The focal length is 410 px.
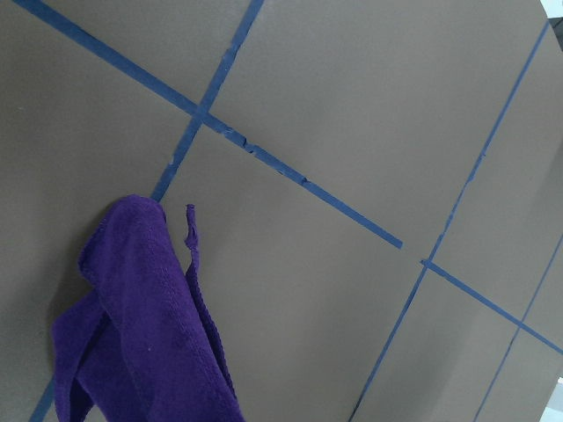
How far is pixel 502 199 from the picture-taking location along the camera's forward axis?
0.662m

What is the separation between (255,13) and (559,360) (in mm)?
1183

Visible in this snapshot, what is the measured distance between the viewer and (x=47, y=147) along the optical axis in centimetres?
27.8

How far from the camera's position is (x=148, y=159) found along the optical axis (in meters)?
0.320

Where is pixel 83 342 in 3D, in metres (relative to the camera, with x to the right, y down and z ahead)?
(-0.147, 0.095, 0.302)

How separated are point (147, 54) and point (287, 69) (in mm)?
126

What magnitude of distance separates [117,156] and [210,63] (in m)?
0.104

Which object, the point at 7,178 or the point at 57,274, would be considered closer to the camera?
the point at 7,178

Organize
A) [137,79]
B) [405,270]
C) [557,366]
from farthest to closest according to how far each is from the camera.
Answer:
[557,366] > [405,270] > [137,79]

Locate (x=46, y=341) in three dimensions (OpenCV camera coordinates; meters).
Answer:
(-0.180, 0.098, 0.311)

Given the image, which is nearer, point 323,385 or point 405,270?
point 323,385

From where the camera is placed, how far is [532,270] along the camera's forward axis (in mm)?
807

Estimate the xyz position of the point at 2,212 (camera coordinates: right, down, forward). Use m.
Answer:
(-0.187, -0.001, 0.273)

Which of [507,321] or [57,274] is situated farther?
[507,321]

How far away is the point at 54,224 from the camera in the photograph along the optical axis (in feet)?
0.963

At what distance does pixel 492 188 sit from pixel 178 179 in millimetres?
508

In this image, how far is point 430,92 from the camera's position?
0.493m

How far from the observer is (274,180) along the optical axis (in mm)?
394

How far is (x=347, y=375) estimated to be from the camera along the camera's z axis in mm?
543

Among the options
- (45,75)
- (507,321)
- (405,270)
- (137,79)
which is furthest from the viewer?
(507,321)

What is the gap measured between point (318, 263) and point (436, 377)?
389 millimetres

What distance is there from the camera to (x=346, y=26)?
0.395 meters

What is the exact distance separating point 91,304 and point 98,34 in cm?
19.3
